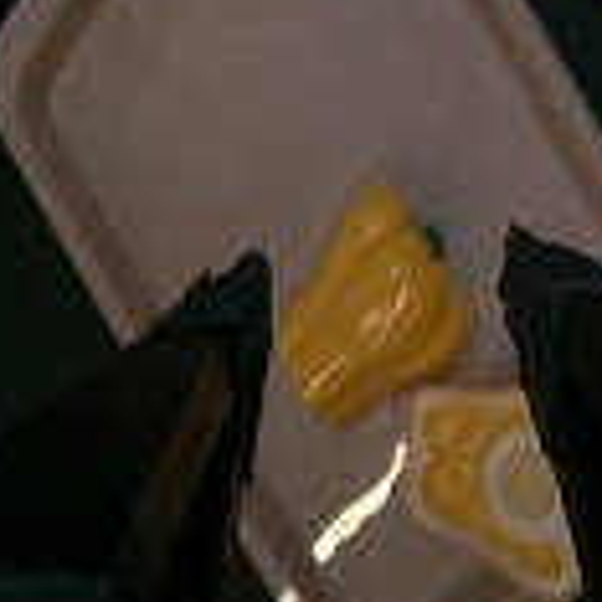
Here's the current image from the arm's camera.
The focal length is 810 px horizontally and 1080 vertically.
Query: Taking 13 cm as the threshold, is the pink tray at (203, 43) beyond it from the camera? Return a boolean.
Result: true
Query: What's the as-the-crow-flies distance from the spot at (475, 48) to the spot at (373, 331)?
Result: Close to 7.6 cm.
Query: How far away from the viewer does the spot at (321, 501) sit?
Result: The depth is 29.1 cm.
Query: Estimate the distance that separates the pink tray at (203, 43) and the spot at (326, 589).
Result: That's roughly 15.0 cm.
Query: Give me the depth of the spot at (378, 409).
Result: That's 28.1 cm.
